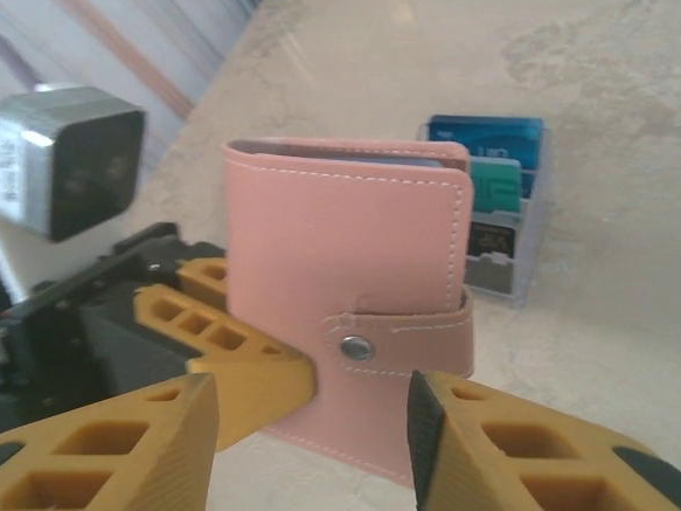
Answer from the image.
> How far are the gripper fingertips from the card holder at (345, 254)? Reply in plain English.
The gap from the gripper tips to the card holder is around 4.5 cm.
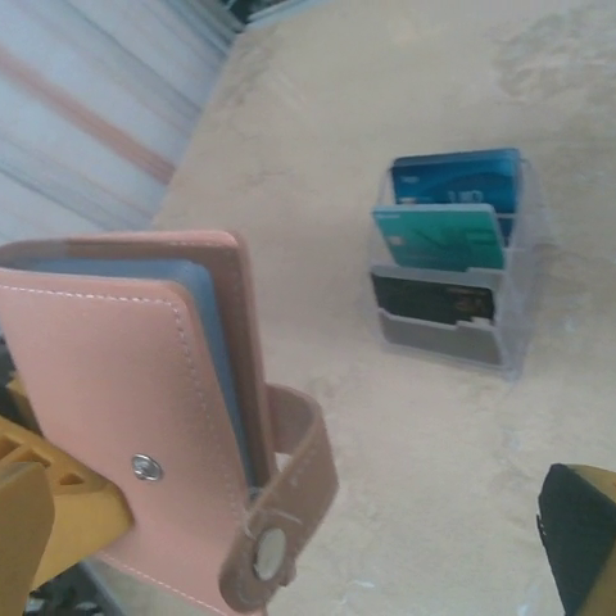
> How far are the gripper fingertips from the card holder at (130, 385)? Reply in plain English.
The gap from the gripper tips to the card holder at (130, 385) is around 4.6 cm.
